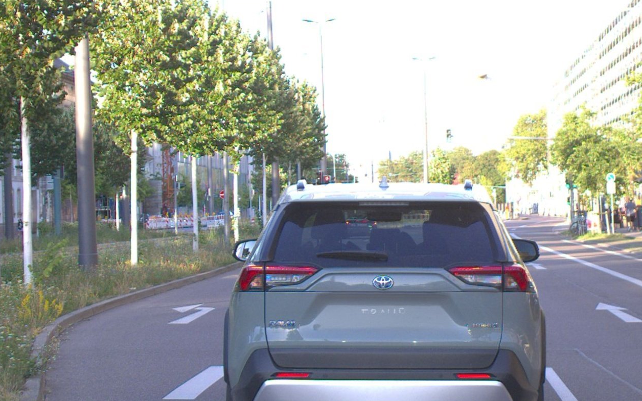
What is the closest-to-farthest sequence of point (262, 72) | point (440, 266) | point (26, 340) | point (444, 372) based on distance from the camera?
point (444, 372), point (440, 266), point (26, 340), point (262, 72)

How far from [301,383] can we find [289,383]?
67 millimetres

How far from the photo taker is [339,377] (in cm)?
890

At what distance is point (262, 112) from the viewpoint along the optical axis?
157ft

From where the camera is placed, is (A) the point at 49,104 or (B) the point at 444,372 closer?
(B) the point at 444,372

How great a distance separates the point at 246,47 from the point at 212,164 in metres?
3.26

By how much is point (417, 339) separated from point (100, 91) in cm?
2391

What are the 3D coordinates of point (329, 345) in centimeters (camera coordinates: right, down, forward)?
(4, 73, 890)

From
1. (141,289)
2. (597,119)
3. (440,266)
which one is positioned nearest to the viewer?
(440,266)

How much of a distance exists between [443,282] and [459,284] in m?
0.08

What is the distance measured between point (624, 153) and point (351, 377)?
237 ft

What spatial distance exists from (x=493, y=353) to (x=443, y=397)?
1.10 feet

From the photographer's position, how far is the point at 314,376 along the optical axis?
897 centimetres

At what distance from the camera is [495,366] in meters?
8.89

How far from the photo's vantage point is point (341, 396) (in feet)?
29.0

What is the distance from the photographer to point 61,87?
1080 inches

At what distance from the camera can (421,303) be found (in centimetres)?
884

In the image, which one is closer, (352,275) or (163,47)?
(352,275)

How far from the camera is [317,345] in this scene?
8.92m

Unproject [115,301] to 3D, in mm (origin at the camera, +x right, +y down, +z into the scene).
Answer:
(-3251, 1594, 27717)

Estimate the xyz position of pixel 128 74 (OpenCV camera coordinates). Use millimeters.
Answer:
(-4064, -2635, 36974)

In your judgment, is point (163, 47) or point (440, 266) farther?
point (163, 47)

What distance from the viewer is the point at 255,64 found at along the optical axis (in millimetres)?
47024
